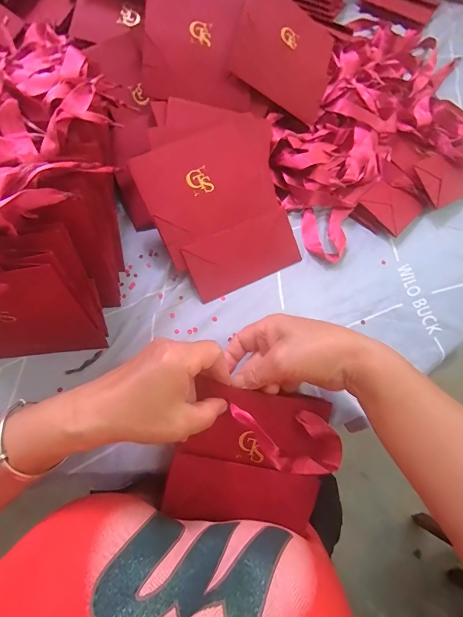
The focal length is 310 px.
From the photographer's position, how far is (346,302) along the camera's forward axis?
374 mm

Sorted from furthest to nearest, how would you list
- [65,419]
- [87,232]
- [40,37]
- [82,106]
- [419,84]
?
[419,84] → [40,37] → [82,106] → [87,232] → [65,419]

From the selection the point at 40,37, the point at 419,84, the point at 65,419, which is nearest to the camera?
the point at 65,419

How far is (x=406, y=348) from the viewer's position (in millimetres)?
359

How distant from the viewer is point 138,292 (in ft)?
1.198

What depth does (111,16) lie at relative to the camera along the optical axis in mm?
423

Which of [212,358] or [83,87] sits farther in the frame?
[83,87]

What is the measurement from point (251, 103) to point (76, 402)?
0.423 meters

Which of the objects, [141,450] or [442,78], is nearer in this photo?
[141,450]

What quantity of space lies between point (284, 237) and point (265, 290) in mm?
73

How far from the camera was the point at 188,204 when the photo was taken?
1.162ft

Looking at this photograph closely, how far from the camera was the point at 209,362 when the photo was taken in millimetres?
244

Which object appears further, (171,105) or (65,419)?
(171,105)

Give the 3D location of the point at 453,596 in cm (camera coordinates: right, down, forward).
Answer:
(68.1, 88.3, 93.8)

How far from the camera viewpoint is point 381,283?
386 mm

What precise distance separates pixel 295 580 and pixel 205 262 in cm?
29.1

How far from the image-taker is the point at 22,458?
0.219 meters

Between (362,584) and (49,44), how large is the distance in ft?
4.477

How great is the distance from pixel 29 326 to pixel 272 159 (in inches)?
14.12

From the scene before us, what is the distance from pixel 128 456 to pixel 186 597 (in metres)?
0.134

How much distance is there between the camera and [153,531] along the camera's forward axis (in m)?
0.233

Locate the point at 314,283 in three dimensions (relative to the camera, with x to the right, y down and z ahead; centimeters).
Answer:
(10.4, -3.2, 38.1)

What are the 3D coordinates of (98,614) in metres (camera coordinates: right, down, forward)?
(-0.077, 0.178, 0.178)
